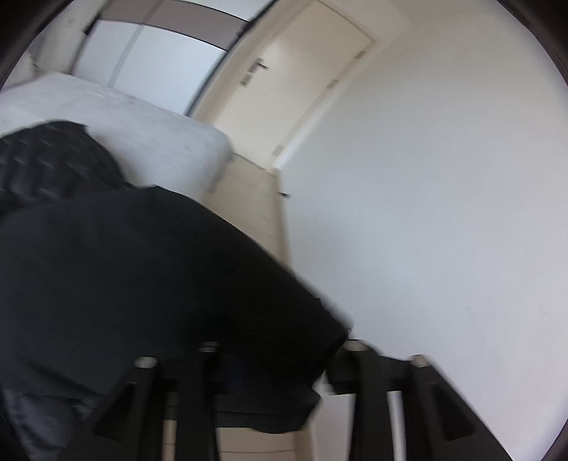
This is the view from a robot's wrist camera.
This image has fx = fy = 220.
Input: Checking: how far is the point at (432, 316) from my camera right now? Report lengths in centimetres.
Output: I'd say 47.2 cm.
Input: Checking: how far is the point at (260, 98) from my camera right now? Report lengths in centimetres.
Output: I'd say 181.0 cm.
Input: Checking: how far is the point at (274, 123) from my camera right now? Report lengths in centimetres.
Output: I'd say 200.4 cm.
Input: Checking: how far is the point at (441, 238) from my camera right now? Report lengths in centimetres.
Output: I'd say 53.8 cm.
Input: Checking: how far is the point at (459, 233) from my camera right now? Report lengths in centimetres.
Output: I'd say 48.4 cm.
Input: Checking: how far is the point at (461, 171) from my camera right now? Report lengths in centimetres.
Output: I'd say 52.2 cm.
